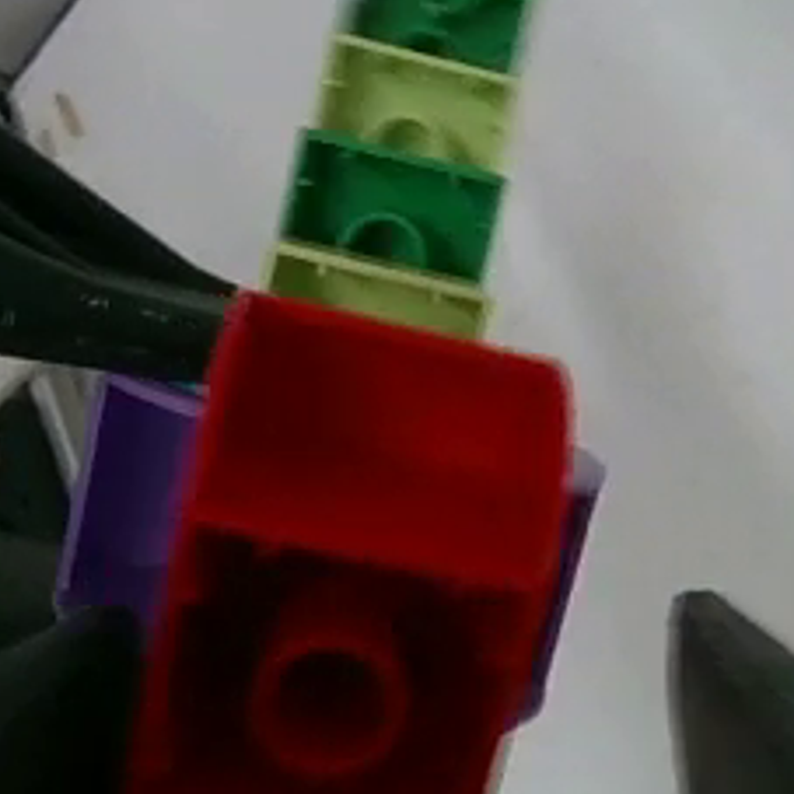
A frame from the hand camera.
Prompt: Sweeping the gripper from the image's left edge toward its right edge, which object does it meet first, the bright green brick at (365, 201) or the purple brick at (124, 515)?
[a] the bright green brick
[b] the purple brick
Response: [b] the purple brick

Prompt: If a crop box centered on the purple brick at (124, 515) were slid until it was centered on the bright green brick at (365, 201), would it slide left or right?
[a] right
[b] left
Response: [a] right

